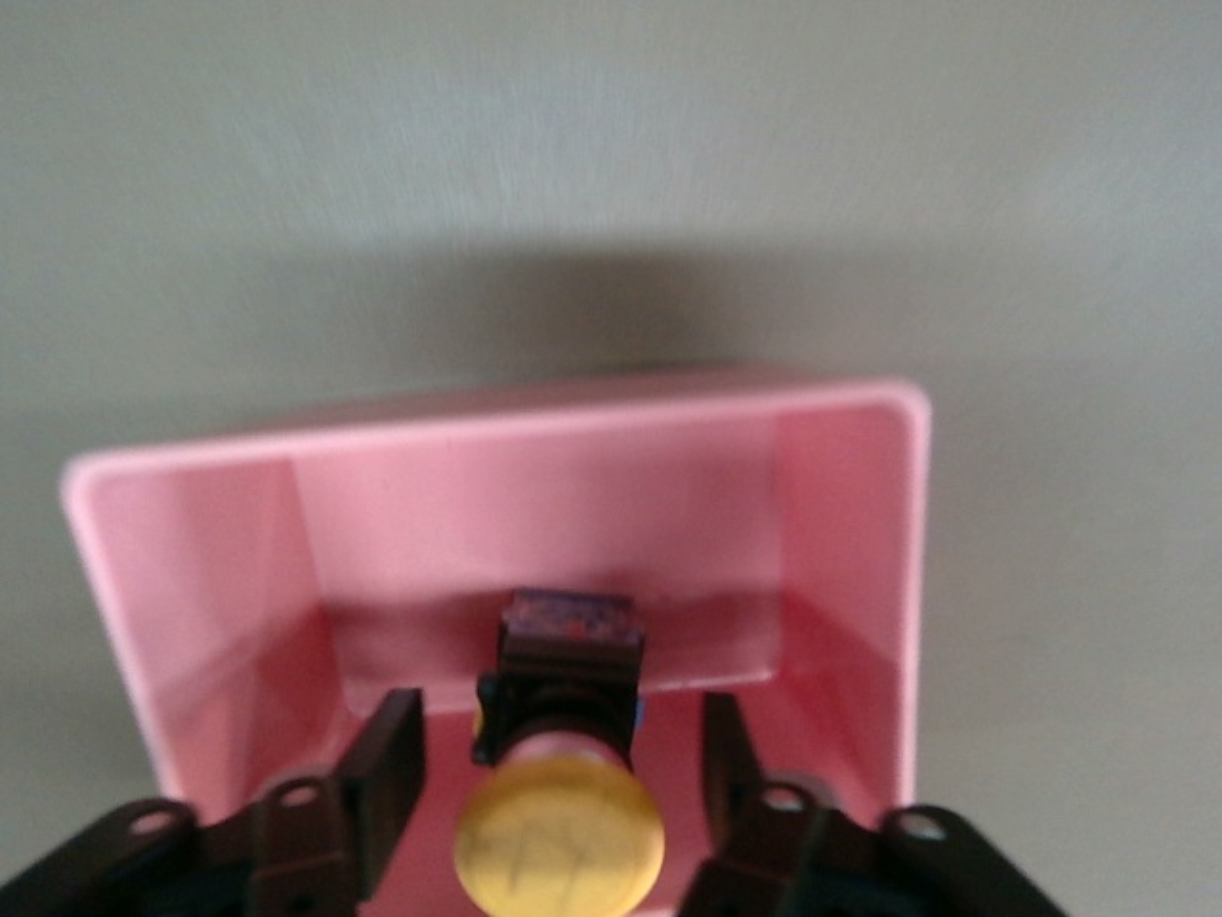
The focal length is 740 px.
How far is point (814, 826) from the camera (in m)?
0.108
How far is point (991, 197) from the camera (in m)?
0.183
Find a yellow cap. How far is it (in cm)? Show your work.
Position in the image: (562, 839)
Edges: (457, 836), (663, 836)
Span in the image = 663 - 457 = 206 px
True span ≈ 3.7 cm
Distance = focal length * true span / span in the image = 740 * 3.7 / 206 = 13.3 cm
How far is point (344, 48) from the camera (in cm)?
16.6
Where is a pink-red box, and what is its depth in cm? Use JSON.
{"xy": [302, 568], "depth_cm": 19.2}
